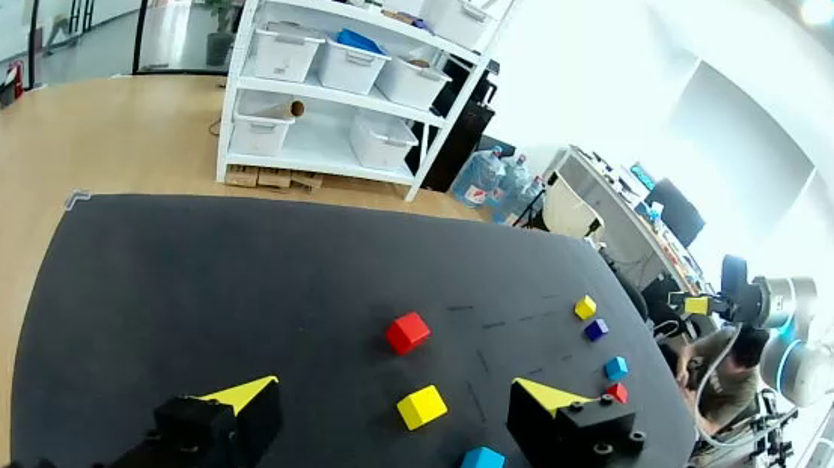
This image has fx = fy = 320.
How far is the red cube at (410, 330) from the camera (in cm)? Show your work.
Actual size ≈ 4.1 cm
Edge pixels: (390, 344), (422, 322)
Apparent size = √((422 − 390)² + (344 − 322)²) = 39 px
Distance from the camera = focal length × actual size ÷ apparent size = 320 × 4.1 ÷ 39 = 33.6 cm
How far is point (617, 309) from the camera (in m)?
0.63
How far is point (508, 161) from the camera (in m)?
2.19
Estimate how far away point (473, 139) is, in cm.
189.2
